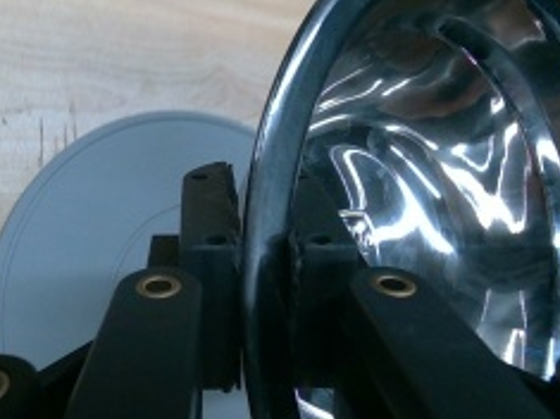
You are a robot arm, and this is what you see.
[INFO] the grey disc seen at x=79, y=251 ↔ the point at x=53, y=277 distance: 1.3 cm
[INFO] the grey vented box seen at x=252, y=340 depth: No grey vented box in this image
